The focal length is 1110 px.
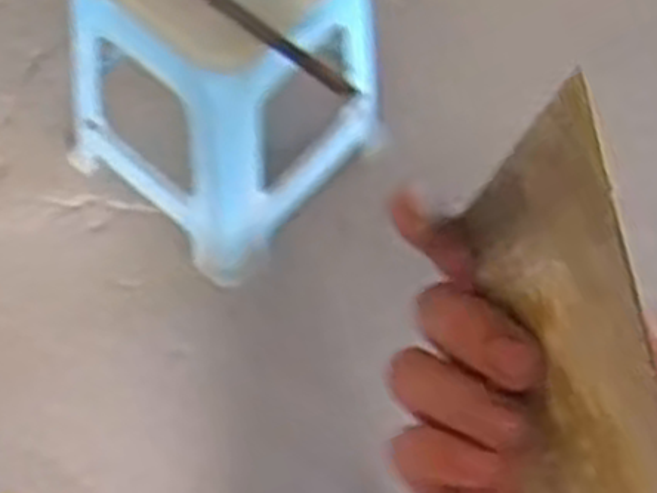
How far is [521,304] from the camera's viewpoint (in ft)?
1.12

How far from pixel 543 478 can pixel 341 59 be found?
49.87 inches

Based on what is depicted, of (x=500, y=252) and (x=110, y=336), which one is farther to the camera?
(x=110, y=336)

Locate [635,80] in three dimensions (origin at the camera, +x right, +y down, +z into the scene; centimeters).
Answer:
(60.6, -33.2, 228.6)

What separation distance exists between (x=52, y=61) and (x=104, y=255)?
373 millimetres

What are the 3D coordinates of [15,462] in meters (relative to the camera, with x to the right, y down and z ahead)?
(-0.441, 0.305, 1.560)

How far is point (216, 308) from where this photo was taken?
1.71 m

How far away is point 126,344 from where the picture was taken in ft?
5.49

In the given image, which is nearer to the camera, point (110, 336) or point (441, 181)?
point (110, 336)

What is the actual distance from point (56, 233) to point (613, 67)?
1202 millimetres

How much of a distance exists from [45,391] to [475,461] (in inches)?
54.24

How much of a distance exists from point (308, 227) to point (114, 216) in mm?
308

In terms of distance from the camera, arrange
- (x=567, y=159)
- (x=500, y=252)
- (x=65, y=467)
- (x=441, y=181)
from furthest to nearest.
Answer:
(x=441, y=181)
(x=65, y=467)
(x=500, y=252)
(x=567, y=159)

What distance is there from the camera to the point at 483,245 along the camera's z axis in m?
0.36

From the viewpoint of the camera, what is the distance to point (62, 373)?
5.396ft

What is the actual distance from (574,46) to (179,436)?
125.4 cm

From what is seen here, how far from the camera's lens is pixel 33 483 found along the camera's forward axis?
5.063ft

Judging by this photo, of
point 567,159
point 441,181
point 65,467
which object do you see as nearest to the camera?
point 567,159

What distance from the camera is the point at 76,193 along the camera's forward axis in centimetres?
176.3

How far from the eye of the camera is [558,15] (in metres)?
2.36

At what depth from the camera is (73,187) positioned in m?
1.76

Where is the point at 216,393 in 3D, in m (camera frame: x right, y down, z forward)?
(-0.166, 0.216, 1.662)

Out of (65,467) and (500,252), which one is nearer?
(500,252)
